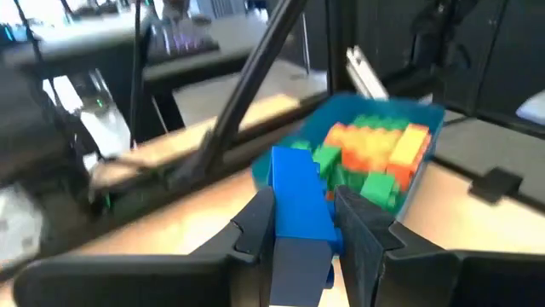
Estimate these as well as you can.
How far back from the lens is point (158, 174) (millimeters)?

about 334 mm

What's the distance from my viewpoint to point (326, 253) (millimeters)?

about 86 mm

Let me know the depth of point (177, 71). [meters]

about 0.559 m

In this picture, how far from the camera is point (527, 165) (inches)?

about 51.6 in

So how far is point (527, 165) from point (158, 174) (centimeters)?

about 167.0 cm

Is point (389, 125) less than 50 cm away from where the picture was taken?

yes

